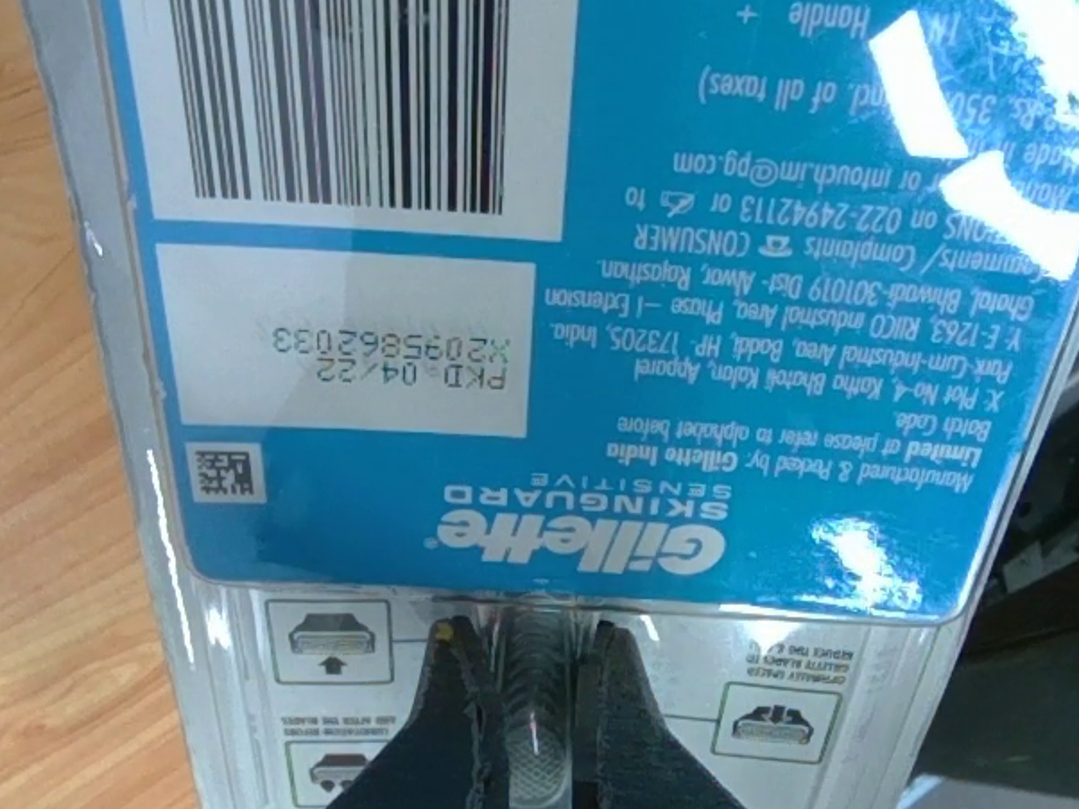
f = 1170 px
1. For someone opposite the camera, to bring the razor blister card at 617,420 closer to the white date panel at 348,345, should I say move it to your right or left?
right
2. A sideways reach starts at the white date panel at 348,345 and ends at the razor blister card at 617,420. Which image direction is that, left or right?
right
